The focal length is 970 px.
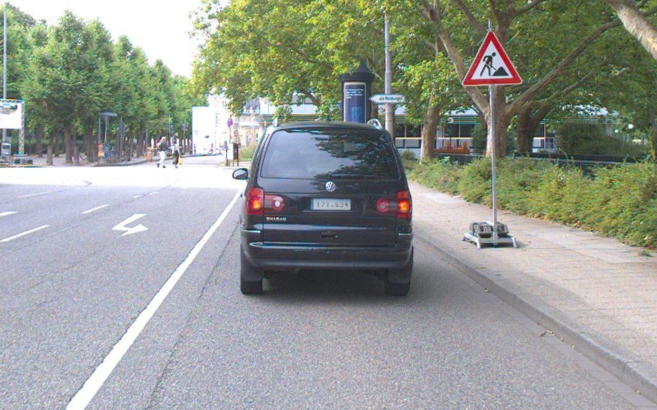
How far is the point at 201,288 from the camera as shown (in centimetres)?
1022

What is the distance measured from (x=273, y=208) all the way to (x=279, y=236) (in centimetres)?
25

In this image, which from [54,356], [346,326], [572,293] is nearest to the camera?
[54,356]

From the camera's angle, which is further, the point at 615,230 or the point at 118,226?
the point at 118,226

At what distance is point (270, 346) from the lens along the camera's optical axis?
7.46m

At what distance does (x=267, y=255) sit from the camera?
884 cm

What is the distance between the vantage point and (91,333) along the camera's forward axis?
301 inches

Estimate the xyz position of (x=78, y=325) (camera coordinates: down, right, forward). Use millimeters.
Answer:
(949, -2067, 8014)

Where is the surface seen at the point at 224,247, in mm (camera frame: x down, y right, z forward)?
(596, -1538, 14316)

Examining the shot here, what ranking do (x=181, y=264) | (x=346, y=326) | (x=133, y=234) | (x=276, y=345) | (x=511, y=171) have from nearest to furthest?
(x=276, y=345)
(x=346, y=326)
(x=181, y=264)
(x=133, y=234)
(x=511, y=171)

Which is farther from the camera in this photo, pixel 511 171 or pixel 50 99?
pixel 50 99

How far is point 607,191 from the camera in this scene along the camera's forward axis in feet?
47.8

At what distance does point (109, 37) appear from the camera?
70000 millimetres

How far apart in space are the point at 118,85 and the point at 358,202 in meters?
63.2

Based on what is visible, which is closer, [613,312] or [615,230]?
[613,312]

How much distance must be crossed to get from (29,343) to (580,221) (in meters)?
11.2

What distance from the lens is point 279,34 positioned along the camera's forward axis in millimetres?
42075

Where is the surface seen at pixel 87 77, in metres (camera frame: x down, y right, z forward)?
(-7.76, -15.45, 61.14)

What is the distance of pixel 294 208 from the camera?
8.92 m

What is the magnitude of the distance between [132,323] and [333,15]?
32.0 metres

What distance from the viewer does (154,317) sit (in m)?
8.49

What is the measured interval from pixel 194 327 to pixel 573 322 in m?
3.13

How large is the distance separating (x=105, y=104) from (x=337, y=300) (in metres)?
61.9
